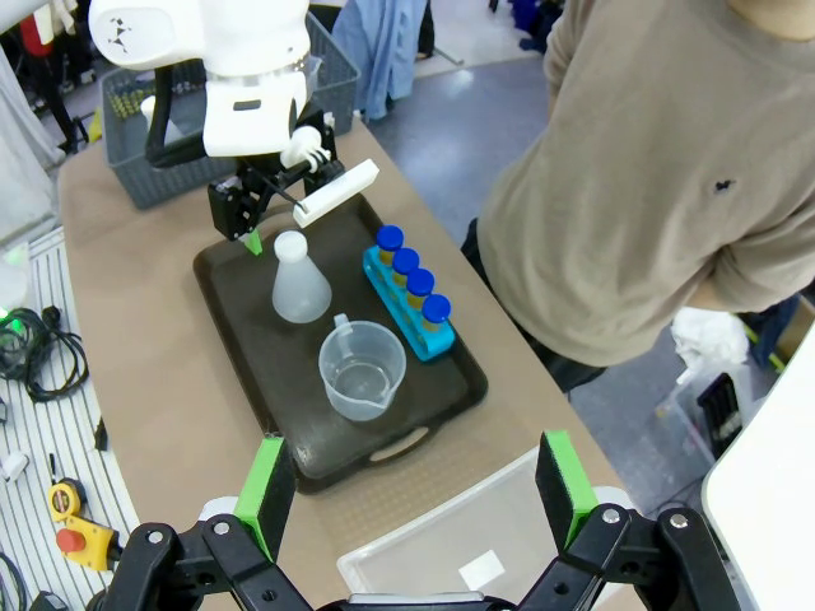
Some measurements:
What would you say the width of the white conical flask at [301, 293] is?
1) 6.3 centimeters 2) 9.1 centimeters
1

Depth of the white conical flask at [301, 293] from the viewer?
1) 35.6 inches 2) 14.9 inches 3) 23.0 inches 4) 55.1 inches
3

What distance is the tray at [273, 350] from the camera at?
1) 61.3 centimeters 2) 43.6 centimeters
1

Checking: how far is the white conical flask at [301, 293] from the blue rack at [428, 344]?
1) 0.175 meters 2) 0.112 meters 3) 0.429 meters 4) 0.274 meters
1

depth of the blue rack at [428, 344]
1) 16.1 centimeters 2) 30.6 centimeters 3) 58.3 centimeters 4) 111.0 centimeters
3

